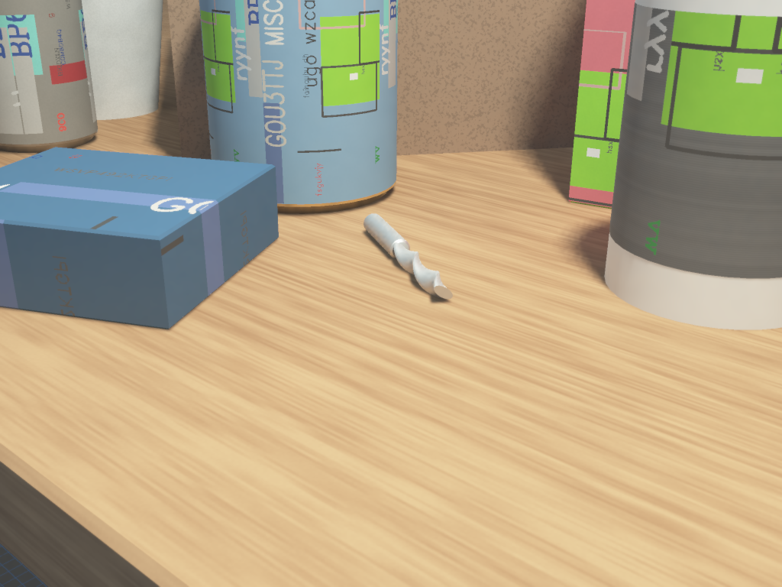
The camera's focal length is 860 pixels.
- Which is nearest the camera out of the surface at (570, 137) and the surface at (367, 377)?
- The surface at (367, 377)
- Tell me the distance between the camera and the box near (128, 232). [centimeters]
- 22.3 cm
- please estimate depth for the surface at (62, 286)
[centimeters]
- 23.4 cm
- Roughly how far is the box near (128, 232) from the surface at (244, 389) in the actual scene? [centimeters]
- 5.5 cm
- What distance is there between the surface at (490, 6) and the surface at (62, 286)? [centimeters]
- 24.1 cm
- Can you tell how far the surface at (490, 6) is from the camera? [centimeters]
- 38.8 cm
